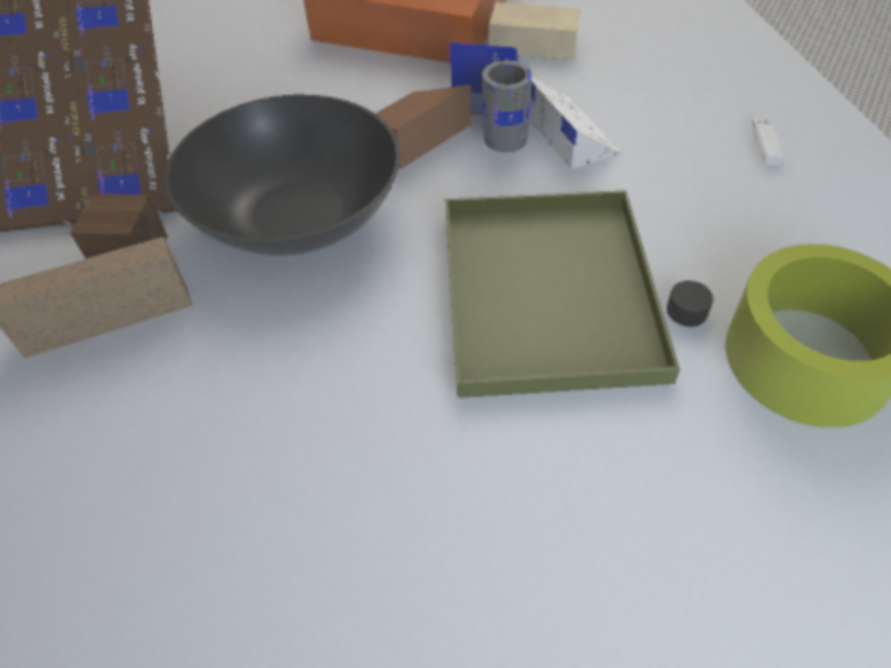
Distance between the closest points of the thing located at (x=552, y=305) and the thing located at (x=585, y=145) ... 43 mm
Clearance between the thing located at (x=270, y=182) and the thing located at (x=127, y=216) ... 15 mm
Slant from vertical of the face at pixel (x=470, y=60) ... 0°
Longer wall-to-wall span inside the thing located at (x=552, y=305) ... 151 mm
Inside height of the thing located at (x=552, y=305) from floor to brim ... 12 mm
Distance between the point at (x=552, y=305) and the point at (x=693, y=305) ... 87 mm
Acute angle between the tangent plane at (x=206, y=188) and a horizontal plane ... 51°
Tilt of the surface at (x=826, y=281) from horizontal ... 90°
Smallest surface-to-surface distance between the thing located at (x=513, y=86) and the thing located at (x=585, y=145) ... 10 mm
